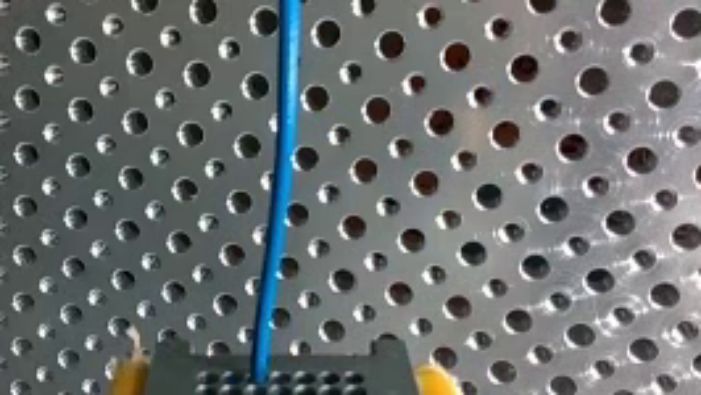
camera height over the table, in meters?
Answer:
Roughly 0.255 m
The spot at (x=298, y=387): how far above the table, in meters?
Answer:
Roughly 0.153 m
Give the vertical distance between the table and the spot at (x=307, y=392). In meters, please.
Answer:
Roughly 0.152 m
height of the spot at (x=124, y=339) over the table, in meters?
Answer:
Roughly 0.000 m
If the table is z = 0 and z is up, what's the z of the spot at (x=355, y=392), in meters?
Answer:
Roughly 0.151 m
